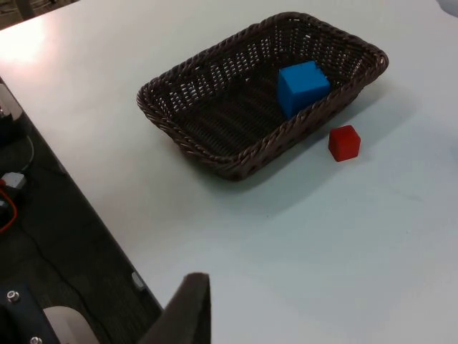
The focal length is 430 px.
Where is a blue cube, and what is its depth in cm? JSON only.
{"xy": [302, 86], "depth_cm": 53.6}
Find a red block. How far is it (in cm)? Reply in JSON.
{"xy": [343, 142], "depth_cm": 51.6}
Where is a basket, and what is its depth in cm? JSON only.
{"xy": [236, 171], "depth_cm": 47.5}
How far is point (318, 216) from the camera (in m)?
0.48
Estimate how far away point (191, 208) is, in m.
0.50
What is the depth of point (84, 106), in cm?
64.1
